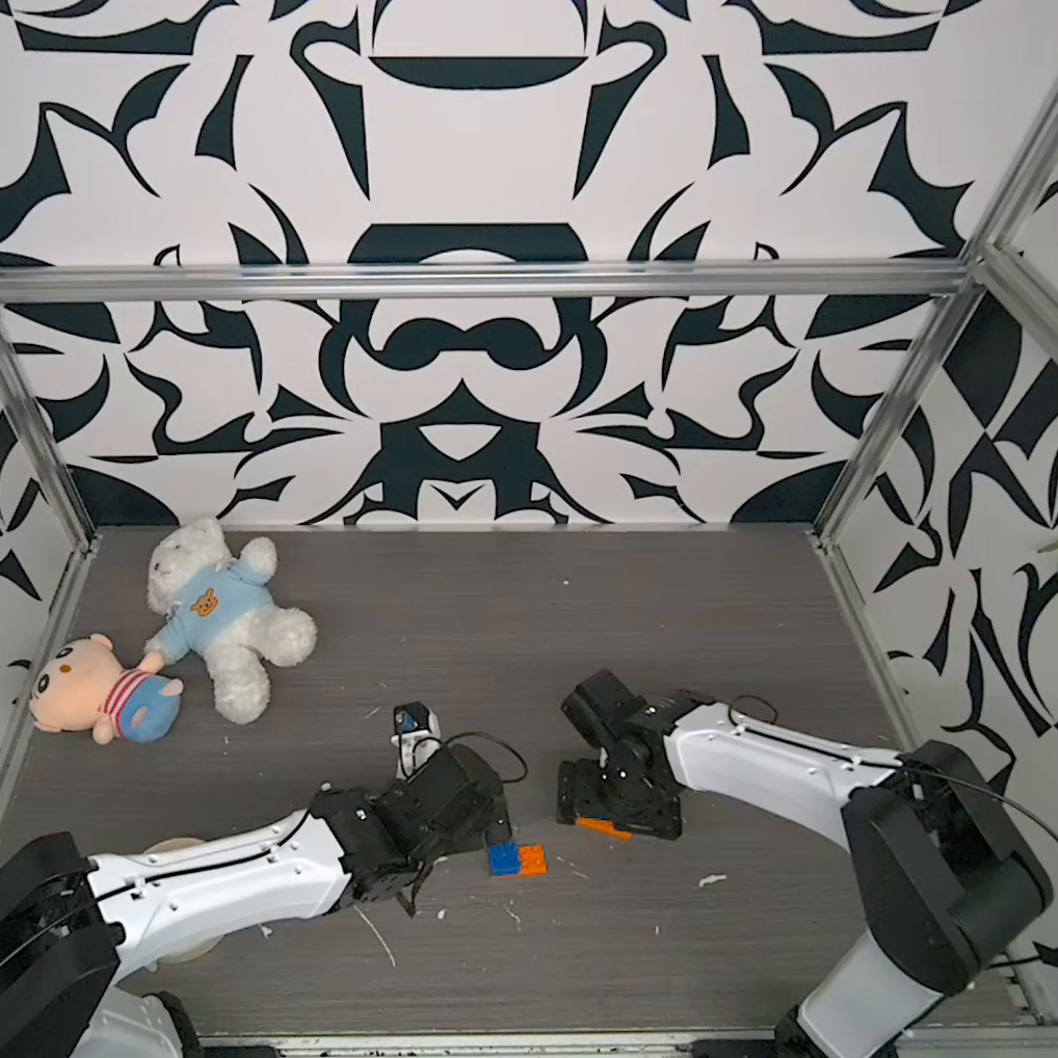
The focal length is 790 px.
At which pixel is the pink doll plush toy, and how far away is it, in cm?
(141, 705), 93.7 cm
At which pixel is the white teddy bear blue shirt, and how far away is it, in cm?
(236, 628), 101.6 cm
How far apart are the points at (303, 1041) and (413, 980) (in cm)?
12.2
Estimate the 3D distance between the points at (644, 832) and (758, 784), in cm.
26.5
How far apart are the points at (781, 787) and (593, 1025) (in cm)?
38.1
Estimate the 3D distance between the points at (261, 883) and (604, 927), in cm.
48.0
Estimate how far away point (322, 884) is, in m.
0.552
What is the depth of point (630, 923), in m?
0.856
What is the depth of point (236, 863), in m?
0.509
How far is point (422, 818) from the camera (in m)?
0.627
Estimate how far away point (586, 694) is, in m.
0.765
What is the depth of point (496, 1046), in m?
0.786
